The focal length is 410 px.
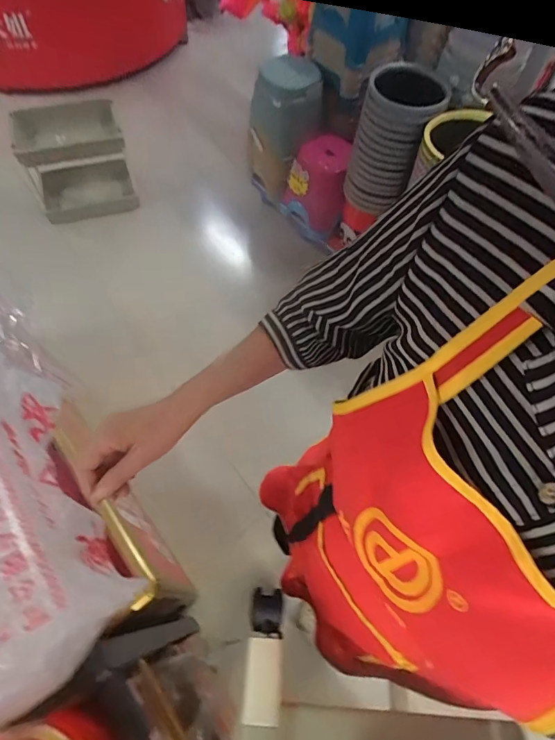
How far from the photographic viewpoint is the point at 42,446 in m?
0.575

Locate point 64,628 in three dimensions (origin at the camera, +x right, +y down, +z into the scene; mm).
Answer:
(-201, 244, 391)

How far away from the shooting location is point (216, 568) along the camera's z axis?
1.325m

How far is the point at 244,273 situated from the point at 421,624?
230.4 centimetres

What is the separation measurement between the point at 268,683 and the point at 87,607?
197mm

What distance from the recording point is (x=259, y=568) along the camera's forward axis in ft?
4.526

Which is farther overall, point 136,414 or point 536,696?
point 136,414

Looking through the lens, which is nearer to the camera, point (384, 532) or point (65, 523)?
point (384, 532)

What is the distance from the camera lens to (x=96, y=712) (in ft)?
1.710

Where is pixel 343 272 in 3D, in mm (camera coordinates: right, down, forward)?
(64, -95, 403)

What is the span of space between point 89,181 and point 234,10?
43.59 inches

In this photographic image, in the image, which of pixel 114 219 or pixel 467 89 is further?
pixel 114 219

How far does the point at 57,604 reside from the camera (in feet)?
1.281

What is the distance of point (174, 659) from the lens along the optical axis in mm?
737

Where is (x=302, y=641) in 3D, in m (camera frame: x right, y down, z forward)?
(0.070, 0.767, 1.170)

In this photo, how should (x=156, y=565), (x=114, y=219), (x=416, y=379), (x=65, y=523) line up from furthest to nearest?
1. (x=114, y=219)
2. (x=156, y=565)
3. (x=65, y=523)
4. (x=416, y=379)

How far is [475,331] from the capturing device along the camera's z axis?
0.253 meters

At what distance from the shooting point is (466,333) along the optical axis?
258 mm

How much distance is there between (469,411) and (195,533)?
1.230m

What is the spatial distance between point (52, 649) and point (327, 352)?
411mm

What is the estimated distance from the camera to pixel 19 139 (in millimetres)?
1764

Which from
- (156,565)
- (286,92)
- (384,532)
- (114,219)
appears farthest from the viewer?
(114,219)

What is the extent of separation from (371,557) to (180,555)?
110.1 cm
